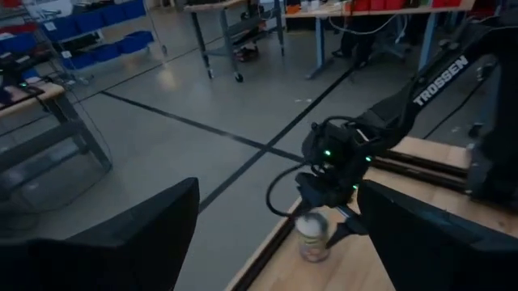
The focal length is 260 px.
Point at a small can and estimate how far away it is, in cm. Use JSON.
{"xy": [312, 225], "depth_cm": 52.9}
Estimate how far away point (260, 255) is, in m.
0.582
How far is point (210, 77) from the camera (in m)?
4.147
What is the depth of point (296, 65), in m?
3.944
